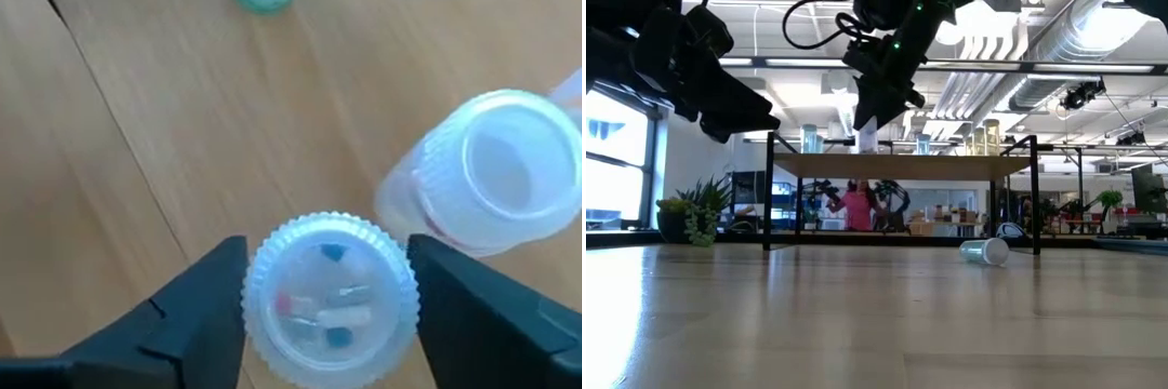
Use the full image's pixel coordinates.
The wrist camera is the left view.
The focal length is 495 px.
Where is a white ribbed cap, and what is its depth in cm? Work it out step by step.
Pixel: (328, 302)
Edges: (242, 302), (418, 302)
Size in the image = 418 - 242 = 176 px
True size ~ 3.2 cm
Depth = focal length * true size / size in the image = 495 * 3.2 / 176 = 9.0 cm
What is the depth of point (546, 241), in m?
0.16
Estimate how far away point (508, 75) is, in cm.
17.3
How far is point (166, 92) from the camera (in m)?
0.16
